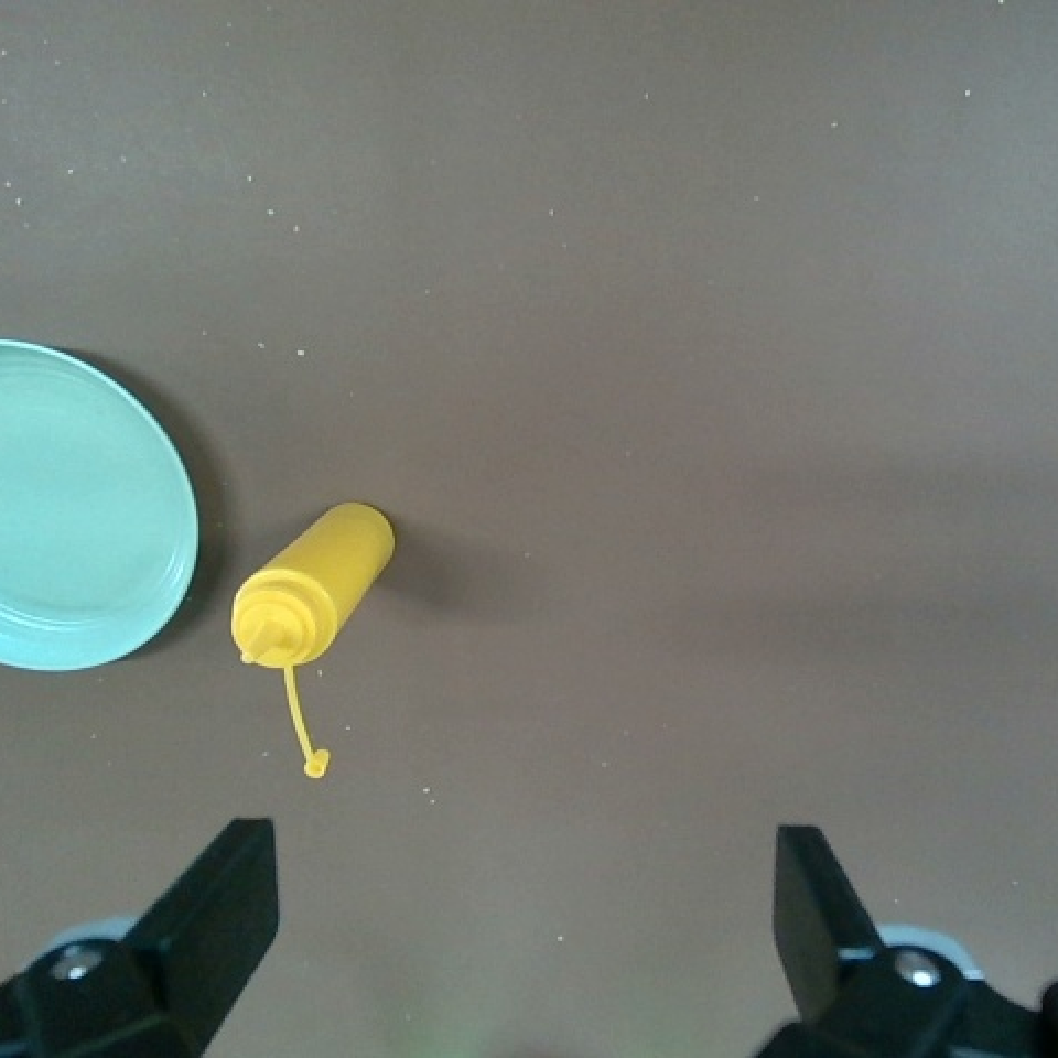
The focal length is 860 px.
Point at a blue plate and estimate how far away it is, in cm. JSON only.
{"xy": [38, 508], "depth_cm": 51.0}
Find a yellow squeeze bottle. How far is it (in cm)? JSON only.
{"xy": [298, 600], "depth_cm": 38.1}
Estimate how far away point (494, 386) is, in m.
0.496
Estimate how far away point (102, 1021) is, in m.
0.095
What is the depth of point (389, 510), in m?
0.516
